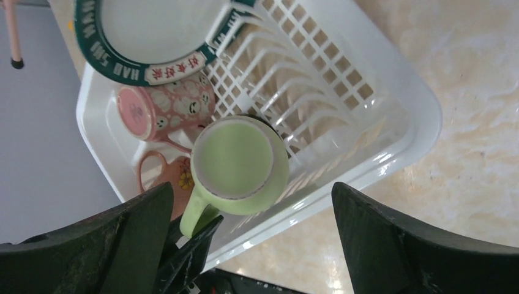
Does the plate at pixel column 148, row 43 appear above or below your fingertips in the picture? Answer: Above.
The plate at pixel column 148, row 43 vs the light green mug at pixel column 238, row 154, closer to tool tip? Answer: The light green mug.
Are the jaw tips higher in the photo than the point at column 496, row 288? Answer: Yes.
